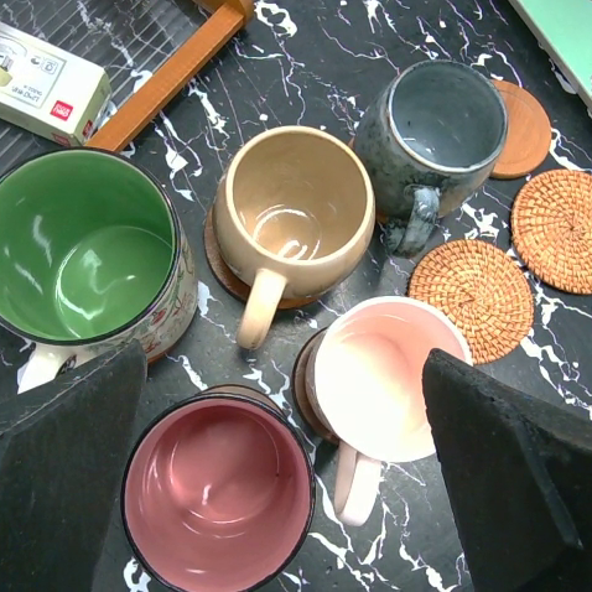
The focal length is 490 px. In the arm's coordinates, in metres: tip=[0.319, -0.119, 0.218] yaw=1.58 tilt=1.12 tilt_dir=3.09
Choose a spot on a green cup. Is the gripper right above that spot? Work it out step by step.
Green cup: pixel (82, 264)
Where the gripper would land: (252, 393)
Offset right in the image ≈ -0.118 m
Offset up in the image ≈ 0.085 m
Image right, in the arm's axes = (cos(yaw), sin(yaw)) = (cos(1.58), sin(1.58)) = (-0.009, 1.000)
Image up, in the arm's axes = (-sin(yaw), cos(yaw)) = (-1.000, -0.009)
Move = offset right * image right + offset up * image up = -0.118 * (-0.009, 1.000) + 0.085 * (-1.000, -0.009) = (-0.084, -0.119) m
New position = tip + move = (0.319, -0.119) + (-0.084, -0.119) = (0.235, -0.238) m
Distance to move = sqrt((-0.084)^2 + (-0.119)^2) = 0.146 m
Lined up (within 0.02 m)? 0.146 >= 0.02, so no
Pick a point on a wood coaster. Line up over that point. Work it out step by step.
Wood coaster: pixel (528, 140)
Where the gripper would land: (252, 393)
Offset right in the image ≈ 0.226 m
Offset up in the image ≈ 0.208 m
Image right, in the arm's axes = (cos(yaw), sin(yaw)) = (cos(1.58), sin(1.58)) = (-0.009, 1.000)
Image up, in the arm's axes = (-sin(yaw), cos(yaw)) = (-1.000, -0.009)
Move = offset right * image right + offset up * image up = 0.226 * (-0.009, 1.000) + 0.208 * (-1.000, -0.009) = (-0.210, 0.224) m
New position = tip + move = (0.319, -0.119) + (-0.210, 0.224) = (0.109, 0.105) m
Distance to move = sqrt((-0.210)^2 + 0.224^2) = 0.307 m
Lined up before the move (within 0.02 m)? 0.307 >= 0.02, so no
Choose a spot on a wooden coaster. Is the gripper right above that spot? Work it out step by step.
Wooden coaster: pixel (467, 279)
Where the gripper would land: (252, 393)
Offset right in the image ≈ 0.163 m
Offset up in the image ≈ 0.087 m
Image right, in the arm's axes = (cos(yaw), sin(yaw)) = (cos(1.58), sin(1.58)) = (-0.009, 1.000)
Image up, in the arm's axes = (-sin(yaw), cos(yaw)) = (-1.000, -0.009)
Move = offset right * image right + offset up * image up = 0.163 * (-0.009, 1.000) + 0.087 * (-1.000, -0.009) = (-0.088, 0.162) m
New position = tip + move = (0.319, -0.119) + (-0.088, 0.162) = (0.231, 0.043) m
Distance to move = sqrt((-0.088)^2 + 0.162^2) = 0.184 m
Lined up (within 0.02 m)? 0.184 >= 0.02, so no
